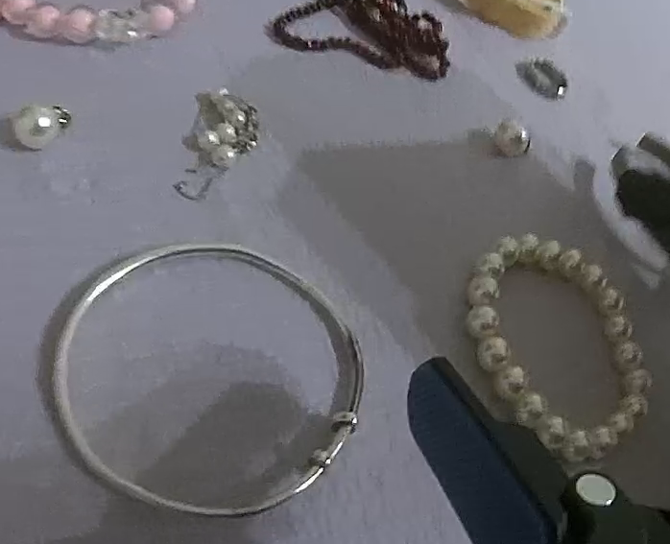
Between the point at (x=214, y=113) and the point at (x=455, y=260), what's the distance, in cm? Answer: 8.7
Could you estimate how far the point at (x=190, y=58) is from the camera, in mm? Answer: 188
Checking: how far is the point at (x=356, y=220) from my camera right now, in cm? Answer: 17.2
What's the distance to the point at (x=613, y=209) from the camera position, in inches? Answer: 8.6
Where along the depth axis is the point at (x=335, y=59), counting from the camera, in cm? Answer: 21.1
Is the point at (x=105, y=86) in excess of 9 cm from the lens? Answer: Yes
